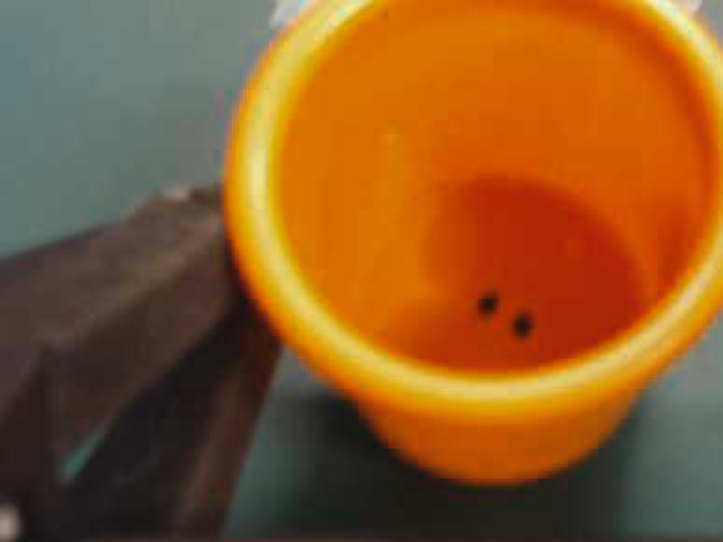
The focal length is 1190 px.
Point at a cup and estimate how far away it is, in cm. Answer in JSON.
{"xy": [494, 154], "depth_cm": 16.1}
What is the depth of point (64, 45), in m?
0.205
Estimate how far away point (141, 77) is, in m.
0.202
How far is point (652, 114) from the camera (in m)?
0.145
